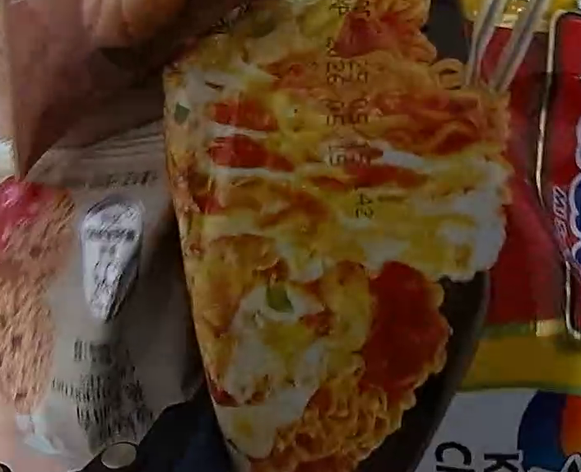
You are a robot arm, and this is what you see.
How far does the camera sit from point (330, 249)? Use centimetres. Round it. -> 9 centimetres
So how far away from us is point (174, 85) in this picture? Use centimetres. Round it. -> 9 centimetres
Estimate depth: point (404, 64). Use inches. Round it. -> 3 inches
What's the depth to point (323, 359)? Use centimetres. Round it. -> 9 centimetres
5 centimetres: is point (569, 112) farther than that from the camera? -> yes
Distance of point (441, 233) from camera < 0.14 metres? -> yes
